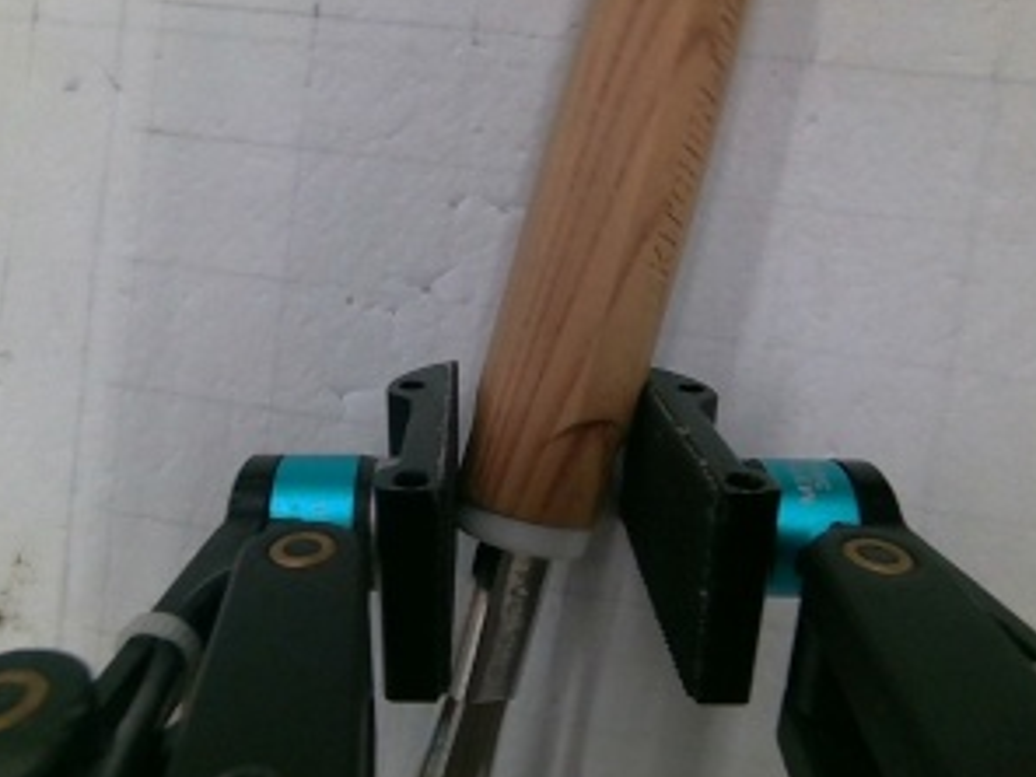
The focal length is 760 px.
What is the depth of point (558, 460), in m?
0.084
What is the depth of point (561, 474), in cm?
8.4
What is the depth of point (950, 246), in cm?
10.3
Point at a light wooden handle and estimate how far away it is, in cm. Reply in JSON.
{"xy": [645, 92], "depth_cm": 8.9}
